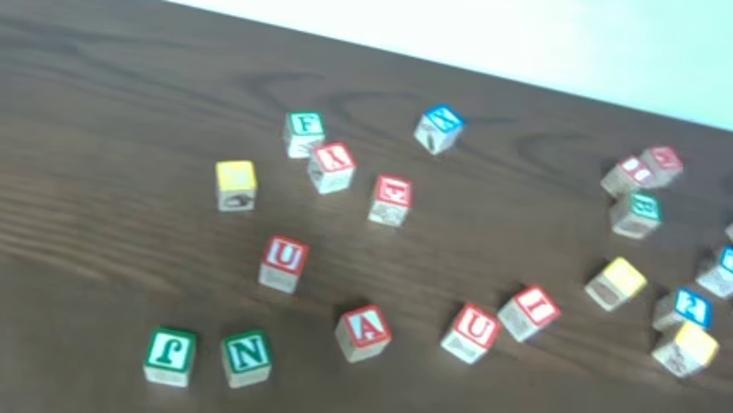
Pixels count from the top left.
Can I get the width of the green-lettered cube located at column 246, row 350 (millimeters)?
34
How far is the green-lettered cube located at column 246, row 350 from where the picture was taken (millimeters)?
396
